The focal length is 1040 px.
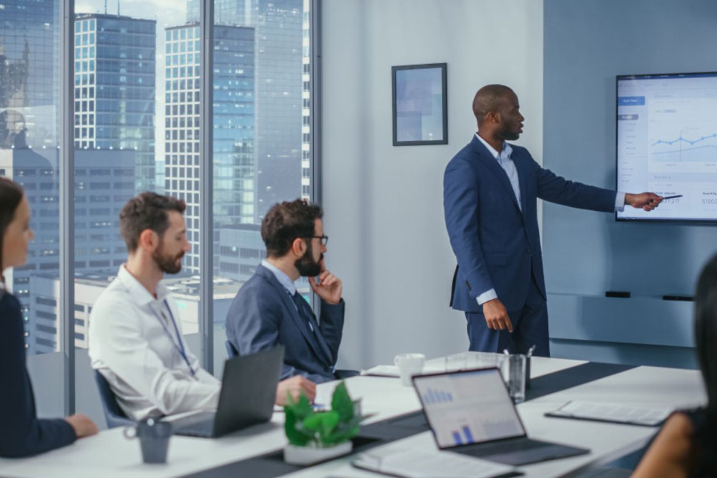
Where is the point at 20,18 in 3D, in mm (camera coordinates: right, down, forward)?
(-1577, -1028, 4810)

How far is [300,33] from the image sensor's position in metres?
6.57

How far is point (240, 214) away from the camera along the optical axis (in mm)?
6157

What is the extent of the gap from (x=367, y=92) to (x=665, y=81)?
78.2 inches

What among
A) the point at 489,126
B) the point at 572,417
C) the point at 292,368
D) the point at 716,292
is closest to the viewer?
the point at 716,292

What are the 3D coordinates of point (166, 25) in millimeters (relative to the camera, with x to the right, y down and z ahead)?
(-1037, -1151, 5585)

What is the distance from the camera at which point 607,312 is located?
5395mm

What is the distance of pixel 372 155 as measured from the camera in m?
6.53

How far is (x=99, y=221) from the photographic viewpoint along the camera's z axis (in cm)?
521

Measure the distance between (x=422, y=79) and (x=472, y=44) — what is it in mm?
375

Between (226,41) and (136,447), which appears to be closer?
(136,447)

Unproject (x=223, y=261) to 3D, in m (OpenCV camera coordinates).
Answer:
(-0.79, 0.13, 6.05)

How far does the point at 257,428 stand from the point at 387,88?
13.3 feet

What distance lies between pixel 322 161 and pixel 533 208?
1998 mm

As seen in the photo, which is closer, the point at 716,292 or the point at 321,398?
the point at 716,292

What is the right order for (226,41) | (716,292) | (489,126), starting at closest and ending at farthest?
(716,292) → (489,126) → (226,41)

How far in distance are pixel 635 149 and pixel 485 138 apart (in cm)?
82

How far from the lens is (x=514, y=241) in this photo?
4.92 metres

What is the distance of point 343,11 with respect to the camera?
21.6ft

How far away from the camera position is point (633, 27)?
5357 mm

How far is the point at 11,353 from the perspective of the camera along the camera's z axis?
2.31m

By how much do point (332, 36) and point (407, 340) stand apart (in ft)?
6.51

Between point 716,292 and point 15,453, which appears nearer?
point 716,292
